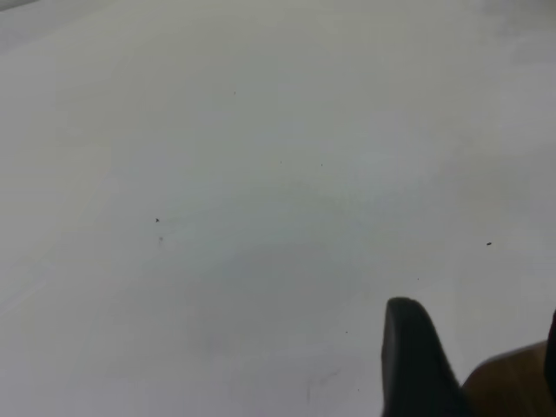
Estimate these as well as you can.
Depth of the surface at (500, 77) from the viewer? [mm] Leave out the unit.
530

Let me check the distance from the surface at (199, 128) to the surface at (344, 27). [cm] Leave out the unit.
19.8

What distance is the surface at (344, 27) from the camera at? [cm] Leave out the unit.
58.8

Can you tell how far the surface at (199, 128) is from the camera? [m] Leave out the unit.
0.544

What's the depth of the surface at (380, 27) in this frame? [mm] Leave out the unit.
582

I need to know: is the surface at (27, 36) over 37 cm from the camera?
yes

